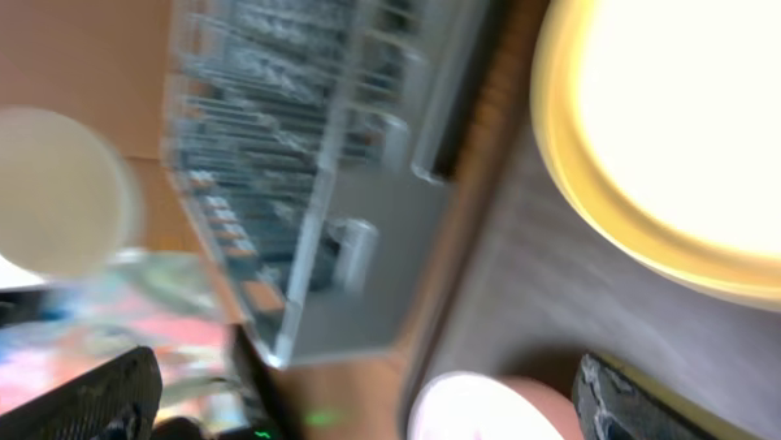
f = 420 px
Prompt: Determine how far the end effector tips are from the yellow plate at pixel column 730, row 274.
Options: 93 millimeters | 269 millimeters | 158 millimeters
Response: 158 millimeters

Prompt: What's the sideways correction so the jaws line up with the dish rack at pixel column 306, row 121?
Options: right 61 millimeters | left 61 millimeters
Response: left 61 millimeters

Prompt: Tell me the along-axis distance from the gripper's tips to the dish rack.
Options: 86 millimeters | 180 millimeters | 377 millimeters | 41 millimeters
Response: 377 millimeters

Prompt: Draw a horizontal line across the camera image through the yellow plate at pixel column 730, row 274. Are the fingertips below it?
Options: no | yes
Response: yes

